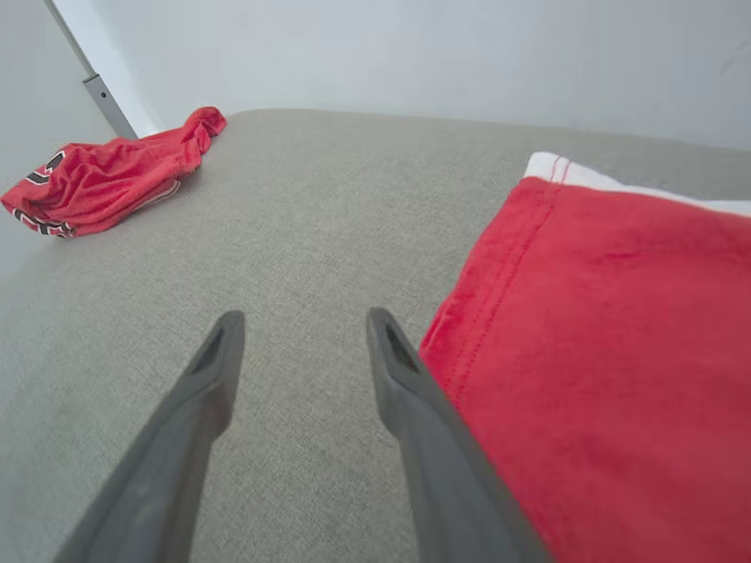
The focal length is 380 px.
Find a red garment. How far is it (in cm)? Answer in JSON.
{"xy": [98, 181], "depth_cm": 38.2}
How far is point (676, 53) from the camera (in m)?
0.340
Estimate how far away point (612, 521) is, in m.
0.099
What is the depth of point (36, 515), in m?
0.221
